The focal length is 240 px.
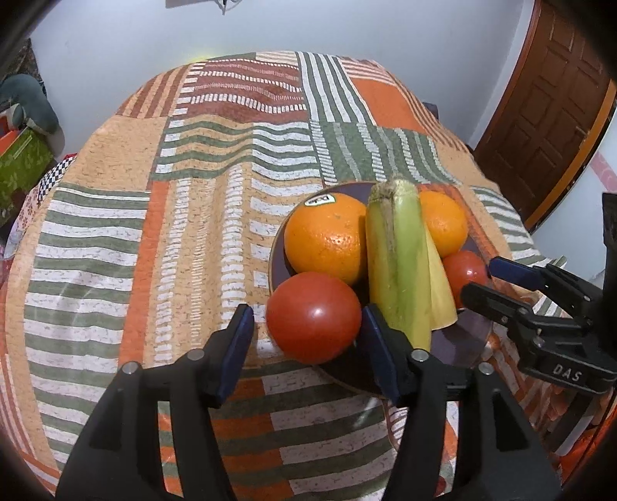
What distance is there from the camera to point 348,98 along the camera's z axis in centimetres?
34.7

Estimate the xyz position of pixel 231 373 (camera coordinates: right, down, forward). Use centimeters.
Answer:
(-2.9, 4.8, 7.8)

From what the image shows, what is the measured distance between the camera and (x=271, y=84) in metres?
0.314

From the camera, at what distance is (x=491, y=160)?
1500 millimetres

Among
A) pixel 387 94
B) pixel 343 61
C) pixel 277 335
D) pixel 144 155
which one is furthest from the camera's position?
pixel 343 61

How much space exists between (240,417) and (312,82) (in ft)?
1.561

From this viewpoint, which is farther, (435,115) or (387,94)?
(435,115)

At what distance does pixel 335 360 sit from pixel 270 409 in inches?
2.00

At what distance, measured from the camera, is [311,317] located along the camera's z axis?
0.098 m

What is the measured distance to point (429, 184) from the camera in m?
0.272

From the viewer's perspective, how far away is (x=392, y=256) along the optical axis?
11.1cm

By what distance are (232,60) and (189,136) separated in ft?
0.727

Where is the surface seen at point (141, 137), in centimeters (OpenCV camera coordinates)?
(-20.9, -13.8, 21.5)

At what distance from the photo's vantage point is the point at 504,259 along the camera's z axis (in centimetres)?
15.4

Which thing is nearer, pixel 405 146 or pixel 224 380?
pixel 224 380

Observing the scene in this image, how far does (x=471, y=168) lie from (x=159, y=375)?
50.5 centimetres

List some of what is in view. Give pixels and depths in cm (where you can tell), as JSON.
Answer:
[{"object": "striped bedspread", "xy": [193, 216], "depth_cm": 20.4}, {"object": "red tomato", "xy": [314, 318], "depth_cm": 9.8}, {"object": "wooden door", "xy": [548, 96]}]

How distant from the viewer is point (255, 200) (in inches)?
7.97
